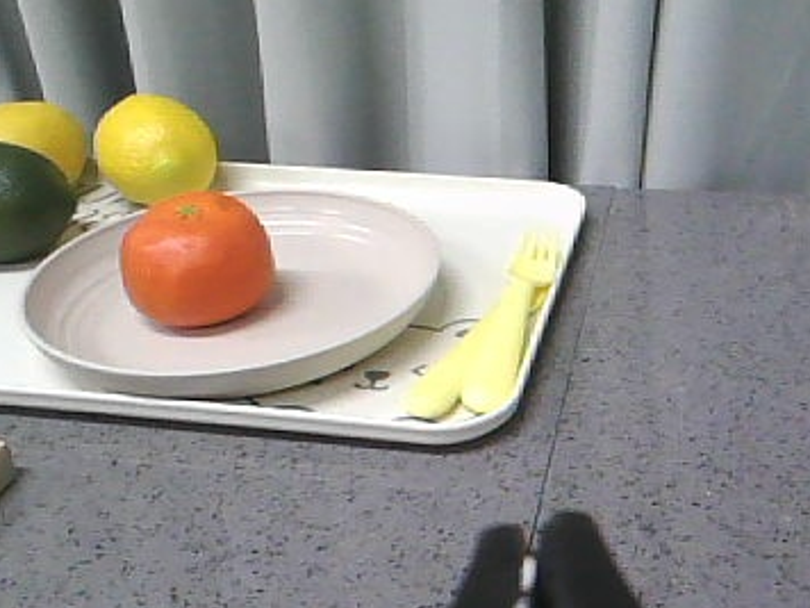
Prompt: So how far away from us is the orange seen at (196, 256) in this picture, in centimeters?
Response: 51.5

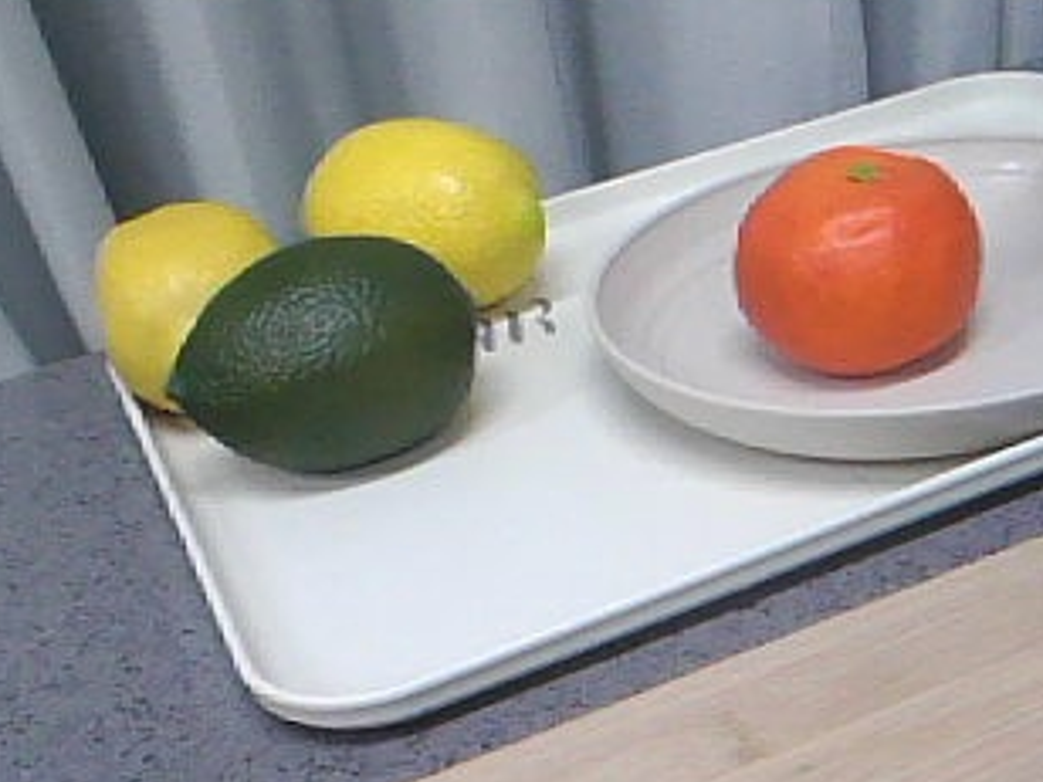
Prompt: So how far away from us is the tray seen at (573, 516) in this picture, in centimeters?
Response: 44.8

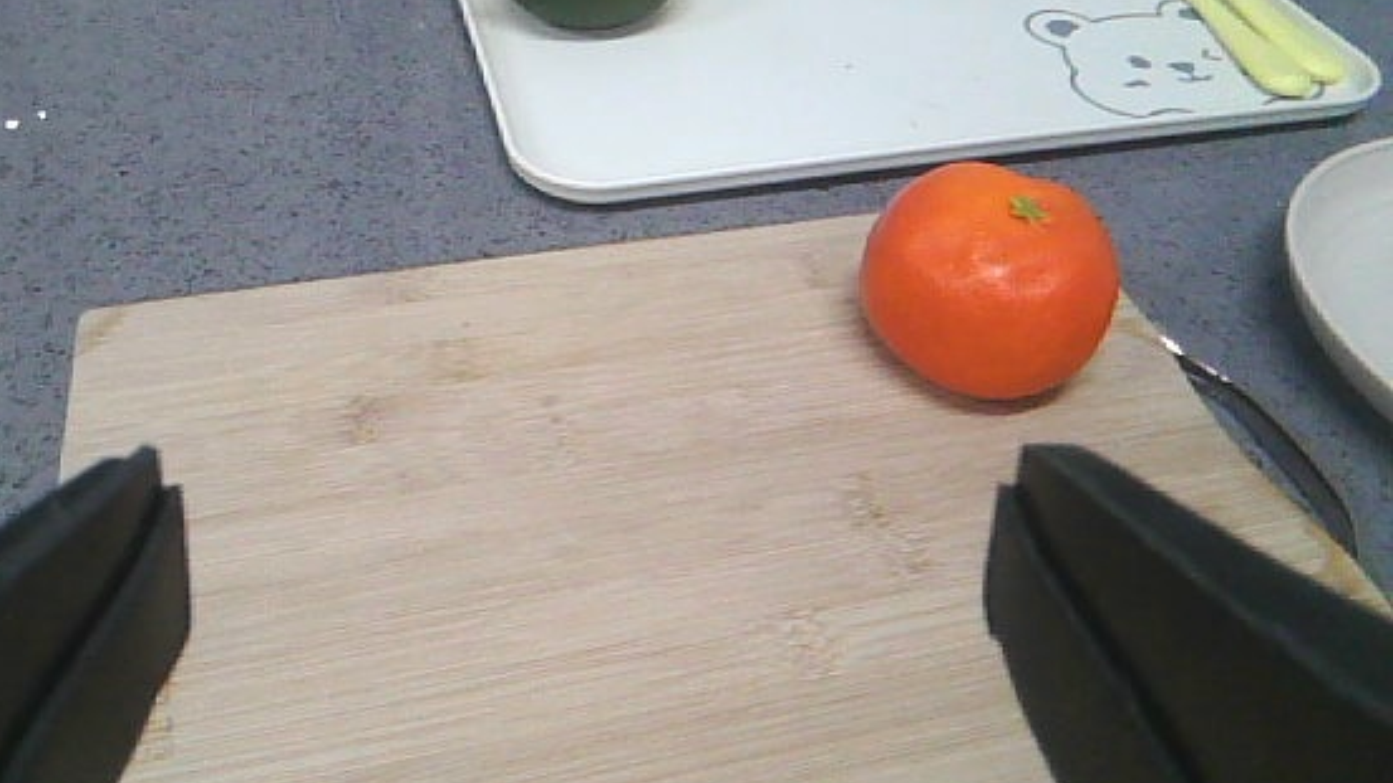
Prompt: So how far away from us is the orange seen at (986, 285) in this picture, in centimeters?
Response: 34.1

